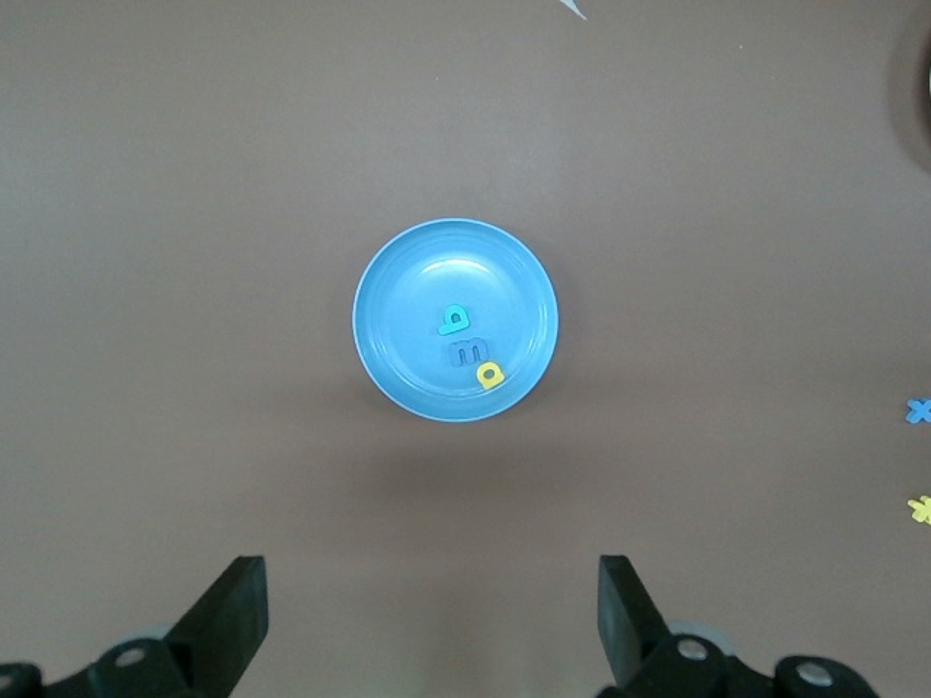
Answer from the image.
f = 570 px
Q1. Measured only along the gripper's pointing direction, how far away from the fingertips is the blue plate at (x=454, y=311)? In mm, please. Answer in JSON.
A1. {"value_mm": 398}

